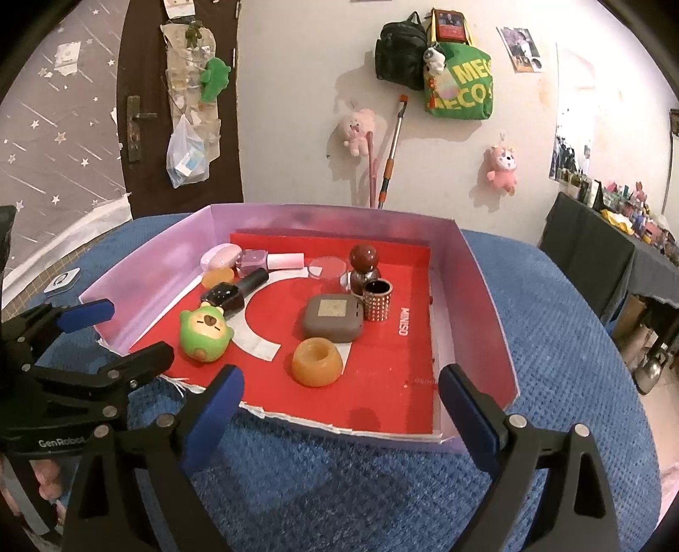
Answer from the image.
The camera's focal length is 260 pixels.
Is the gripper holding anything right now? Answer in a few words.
No, nothing
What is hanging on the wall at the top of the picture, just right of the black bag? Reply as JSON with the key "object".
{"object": "green tote bag with yellow lettering"}
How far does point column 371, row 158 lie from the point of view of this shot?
110.8 cm
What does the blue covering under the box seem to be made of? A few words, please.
Woven fabric
